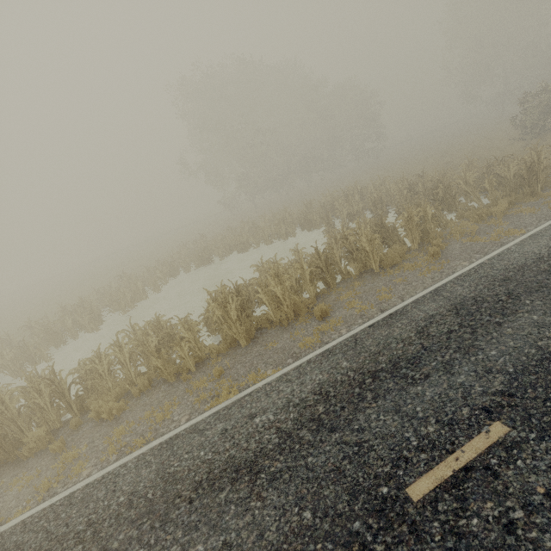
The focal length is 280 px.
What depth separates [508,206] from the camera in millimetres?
11625

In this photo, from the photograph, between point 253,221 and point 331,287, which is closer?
point 331,287

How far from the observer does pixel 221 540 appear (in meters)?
3.94

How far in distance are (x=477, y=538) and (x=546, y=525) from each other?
0.73 meters

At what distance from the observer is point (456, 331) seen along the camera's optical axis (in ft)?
19.8

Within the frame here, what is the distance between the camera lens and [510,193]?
11680mm

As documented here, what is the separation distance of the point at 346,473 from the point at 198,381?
15.9 feet

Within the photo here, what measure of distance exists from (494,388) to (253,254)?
17.9 metres

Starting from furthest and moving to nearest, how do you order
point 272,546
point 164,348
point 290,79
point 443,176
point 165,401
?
1. point 290,79
2. point 443,176
3. point 164,348
4. point 165,401
5. point 272,546

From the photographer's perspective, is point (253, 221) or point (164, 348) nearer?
point (164, 348)

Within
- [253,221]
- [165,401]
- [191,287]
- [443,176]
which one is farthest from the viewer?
[253,221]

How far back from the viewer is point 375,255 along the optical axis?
10078mm

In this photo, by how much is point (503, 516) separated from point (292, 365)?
4425 millimetres

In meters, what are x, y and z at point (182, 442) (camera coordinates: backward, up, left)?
(-5.89, -3.58, 1.98)

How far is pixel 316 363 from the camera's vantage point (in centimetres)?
671

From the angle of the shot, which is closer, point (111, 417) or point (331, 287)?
point (111, 417)

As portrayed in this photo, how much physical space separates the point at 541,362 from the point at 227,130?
3371 centimetres

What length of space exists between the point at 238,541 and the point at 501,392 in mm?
4606

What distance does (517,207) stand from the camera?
1125 centimetres

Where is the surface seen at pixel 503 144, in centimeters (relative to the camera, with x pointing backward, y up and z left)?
(-2312, 1102, -1911)

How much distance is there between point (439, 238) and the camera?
1023 cm

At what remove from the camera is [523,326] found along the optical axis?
217 inches
